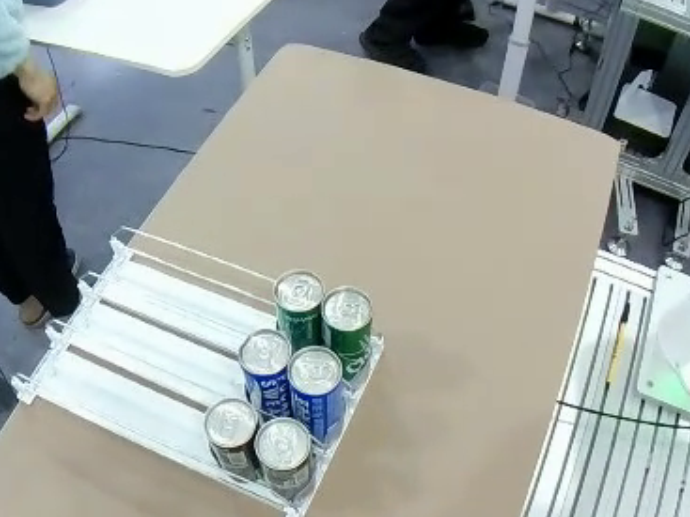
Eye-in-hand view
1. From the camera's point of view, which is nearer: the rack at <143, 358> or the black-and-green can at <346, 305>?
black-and-green can
2. Could you estimate how far the blue can at <318, 390> is from the camera? Answer in inches. Number only.
24.6
3. How wide does the hand have to open to take the blue can at <318, 390>? Answer in inches. Number only.
2.0
4. distance the blue can at <318, 390> and the rack at <143, 358>
Answer in inches. Number only.
10.8
5. Quick check: width of the black-and-green can at <346, 305>? Answer in inches. Number only.
1.8
